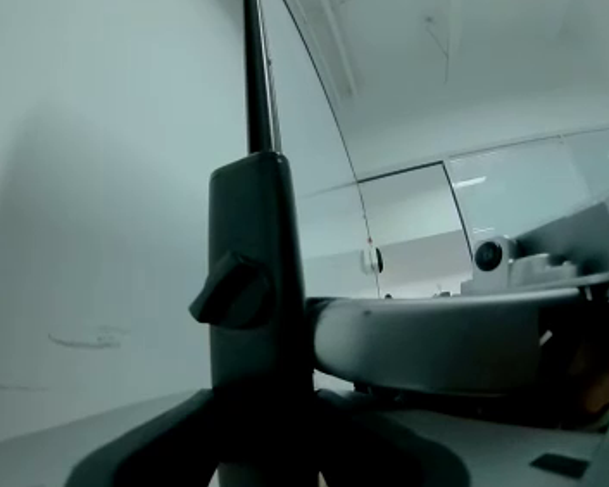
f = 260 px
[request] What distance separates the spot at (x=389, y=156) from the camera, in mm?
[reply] 2190
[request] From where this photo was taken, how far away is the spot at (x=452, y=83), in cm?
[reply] 204.3
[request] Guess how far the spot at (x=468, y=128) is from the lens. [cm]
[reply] 201.9
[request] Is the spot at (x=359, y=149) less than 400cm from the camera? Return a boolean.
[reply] true
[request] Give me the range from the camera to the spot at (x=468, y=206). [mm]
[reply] 1939
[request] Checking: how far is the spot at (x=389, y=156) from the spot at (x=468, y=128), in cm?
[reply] 74.8
